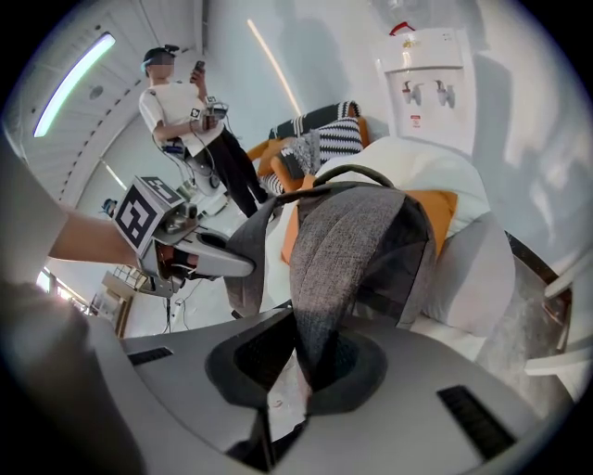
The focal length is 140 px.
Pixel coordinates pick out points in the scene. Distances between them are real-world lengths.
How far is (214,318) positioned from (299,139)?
4.173ft

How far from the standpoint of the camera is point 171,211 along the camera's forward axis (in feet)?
0.46

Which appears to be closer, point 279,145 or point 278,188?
point 278,188

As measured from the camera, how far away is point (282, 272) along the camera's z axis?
593 mm

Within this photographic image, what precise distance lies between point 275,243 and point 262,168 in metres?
0.64

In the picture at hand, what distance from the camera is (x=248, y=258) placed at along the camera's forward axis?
18.3 centimetres

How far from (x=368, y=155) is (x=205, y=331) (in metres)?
0.60

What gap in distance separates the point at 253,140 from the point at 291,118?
48.31 inches

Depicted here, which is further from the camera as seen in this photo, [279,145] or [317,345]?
[279,145]

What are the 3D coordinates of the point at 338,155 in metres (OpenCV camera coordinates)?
(0.210, -0.454, 0.678)

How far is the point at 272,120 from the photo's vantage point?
151.1 cm

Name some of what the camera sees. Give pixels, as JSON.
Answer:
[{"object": "person", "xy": [190, 121]}]

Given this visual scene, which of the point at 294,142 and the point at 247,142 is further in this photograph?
the point at 247,142

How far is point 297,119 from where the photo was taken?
1.11 m

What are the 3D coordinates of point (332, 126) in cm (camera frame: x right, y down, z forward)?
(17.5, -60.7, 62.6)

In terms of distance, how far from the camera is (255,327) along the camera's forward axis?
0.237 ft

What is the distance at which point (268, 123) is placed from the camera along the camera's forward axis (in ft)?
5.42

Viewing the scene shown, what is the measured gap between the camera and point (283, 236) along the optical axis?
2.163 ft
